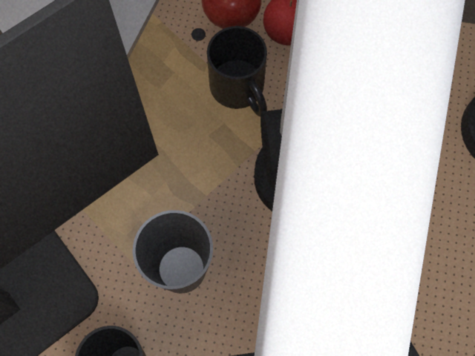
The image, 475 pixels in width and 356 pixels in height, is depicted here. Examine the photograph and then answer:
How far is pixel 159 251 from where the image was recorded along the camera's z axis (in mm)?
733

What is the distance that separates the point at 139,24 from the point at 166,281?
0.350m

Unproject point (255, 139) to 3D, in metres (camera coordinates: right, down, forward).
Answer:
(0.023, -0.050, 0.808)

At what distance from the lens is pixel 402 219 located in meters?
0.233

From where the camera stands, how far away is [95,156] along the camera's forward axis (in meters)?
0.605

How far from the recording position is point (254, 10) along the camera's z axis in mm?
815

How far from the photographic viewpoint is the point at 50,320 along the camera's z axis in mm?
723

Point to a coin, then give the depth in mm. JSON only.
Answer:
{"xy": [198, 34], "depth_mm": 855}

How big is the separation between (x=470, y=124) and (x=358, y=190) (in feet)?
1.995

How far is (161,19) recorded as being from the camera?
2.838 ft

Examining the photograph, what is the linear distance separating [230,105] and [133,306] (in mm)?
281

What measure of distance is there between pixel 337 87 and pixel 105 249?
580 mm

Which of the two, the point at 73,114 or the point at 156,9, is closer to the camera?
the point at 73,114

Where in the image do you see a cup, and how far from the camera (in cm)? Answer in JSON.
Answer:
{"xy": [173, 251], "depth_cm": 75.6}

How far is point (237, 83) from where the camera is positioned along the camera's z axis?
0.754 metres

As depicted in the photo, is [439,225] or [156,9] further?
[156,9]

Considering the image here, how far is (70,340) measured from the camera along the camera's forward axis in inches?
28.56

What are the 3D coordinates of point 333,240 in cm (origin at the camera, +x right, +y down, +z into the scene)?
(3.6, 2.3, 23.2)

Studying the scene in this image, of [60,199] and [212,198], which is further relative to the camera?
[212,198]
